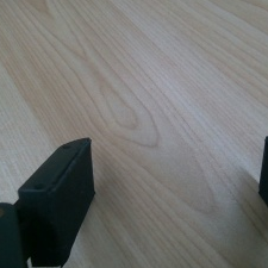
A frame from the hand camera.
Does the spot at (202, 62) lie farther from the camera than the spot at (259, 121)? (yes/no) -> Yes
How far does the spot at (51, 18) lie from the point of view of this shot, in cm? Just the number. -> 17.3
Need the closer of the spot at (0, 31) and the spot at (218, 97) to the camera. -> spot at (218, 97)
